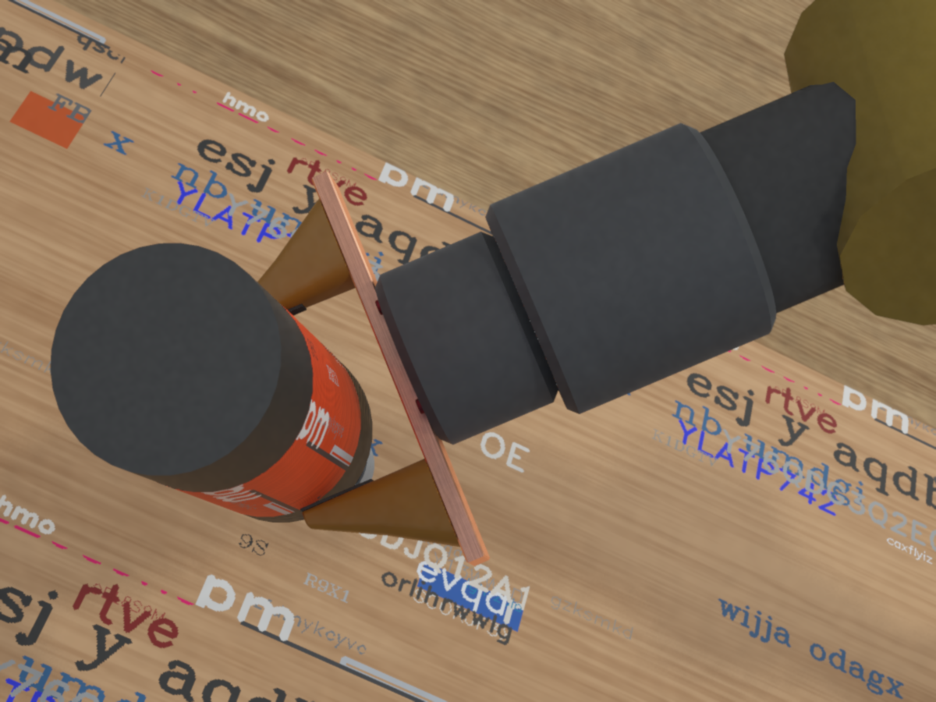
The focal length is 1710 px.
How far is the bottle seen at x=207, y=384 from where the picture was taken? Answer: about 43.0 cm
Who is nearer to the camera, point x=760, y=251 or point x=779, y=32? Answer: point x=760, y=251
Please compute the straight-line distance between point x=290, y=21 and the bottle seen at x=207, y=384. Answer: about 198.6 cm
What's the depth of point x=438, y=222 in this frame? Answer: about 100.5 cm
